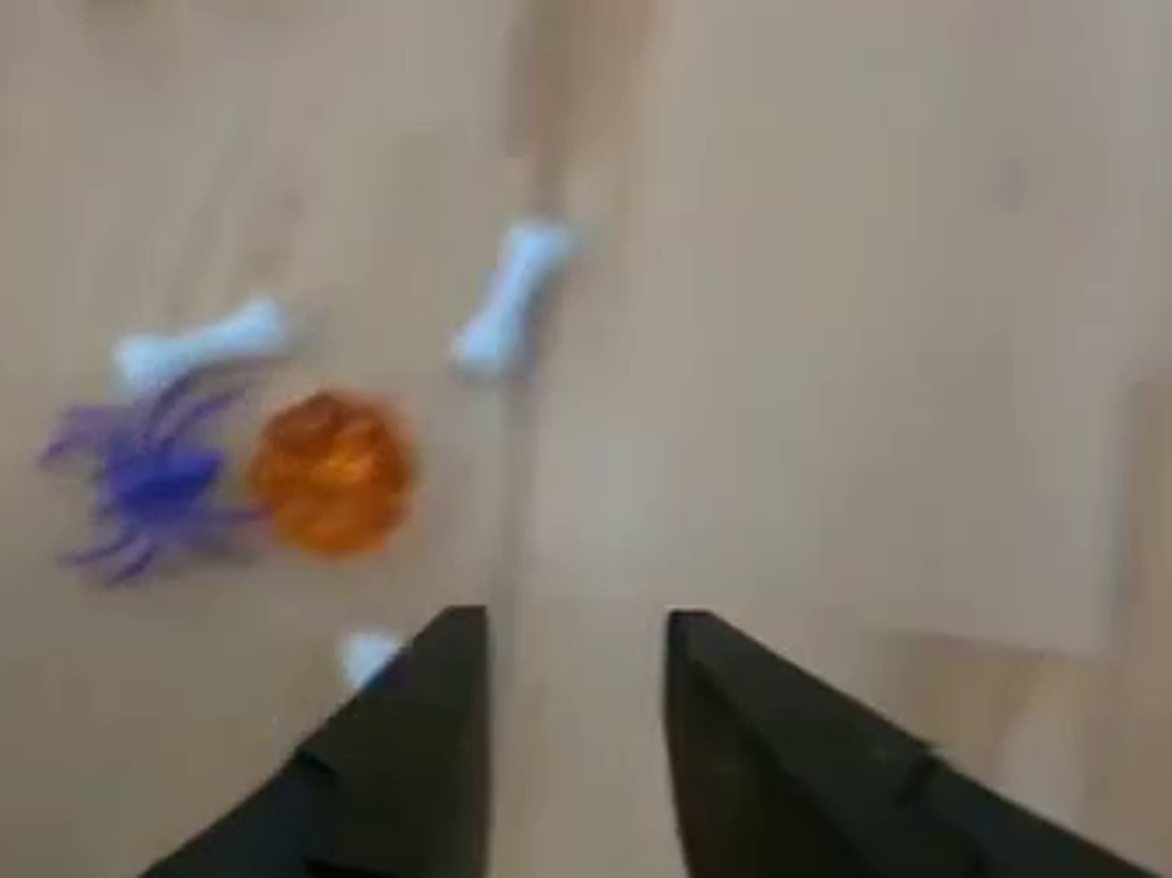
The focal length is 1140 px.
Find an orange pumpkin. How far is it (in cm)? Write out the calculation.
Pixel: (334, 477)
Opposite edges: (246, 475), (414, 475)
Size in the image = 414 - 246 = 168 px
Actual size ≈ 2.4 cm
Depth = focal length × actual size / size in the image = 1140 × 2.4 / 168 = 16.3 cm
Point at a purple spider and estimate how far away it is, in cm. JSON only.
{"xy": [148, 477], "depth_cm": 16.2}
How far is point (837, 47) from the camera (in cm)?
18.5
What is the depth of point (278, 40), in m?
0.17
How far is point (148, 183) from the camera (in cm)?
16.6
